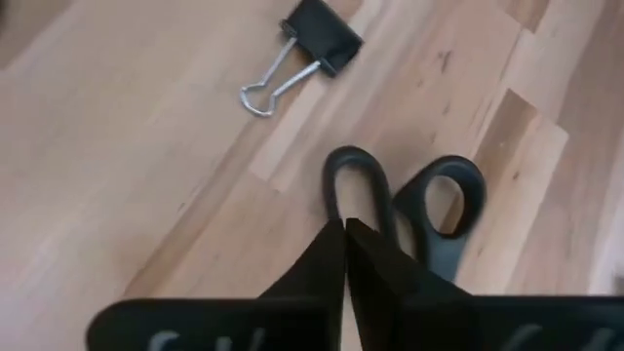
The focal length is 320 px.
(1) In a horizontally flipped copy of this photo, is the binder clip to the left or right of the black-handled scissors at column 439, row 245?
Solution: right
(2) After a left-right mirror of this image, would the black-handled scissors sit in the right or left half?
Solution: left
